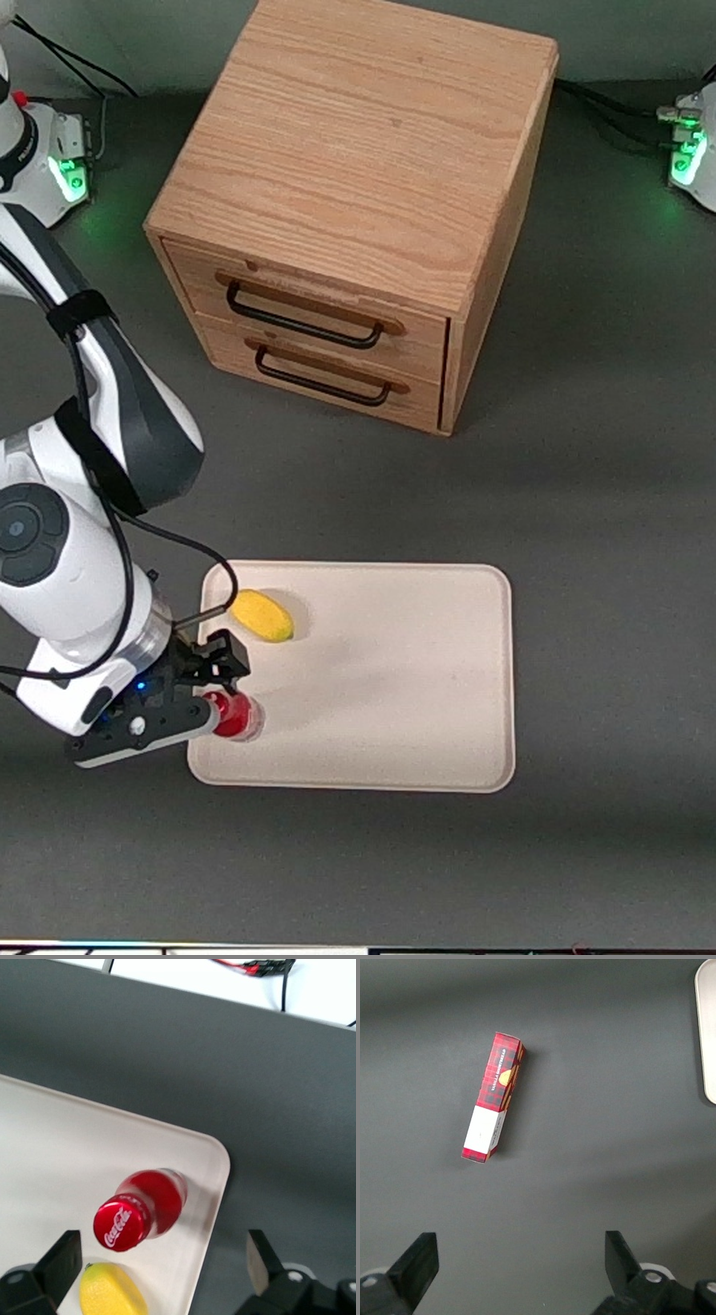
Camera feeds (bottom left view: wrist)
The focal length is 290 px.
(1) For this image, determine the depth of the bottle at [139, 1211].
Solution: ~14.6 cm
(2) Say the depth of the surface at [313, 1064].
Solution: ~33.0 cm
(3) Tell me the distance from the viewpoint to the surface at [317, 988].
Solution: ~34.7 cm
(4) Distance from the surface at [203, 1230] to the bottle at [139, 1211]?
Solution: ~19.0 cm
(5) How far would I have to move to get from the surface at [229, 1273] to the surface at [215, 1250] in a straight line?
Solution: ~2.9 cm
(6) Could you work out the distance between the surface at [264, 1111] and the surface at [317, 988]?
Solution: ~17.0 cm
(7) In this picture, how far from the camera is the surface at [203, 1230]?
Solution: ~31.8 cm
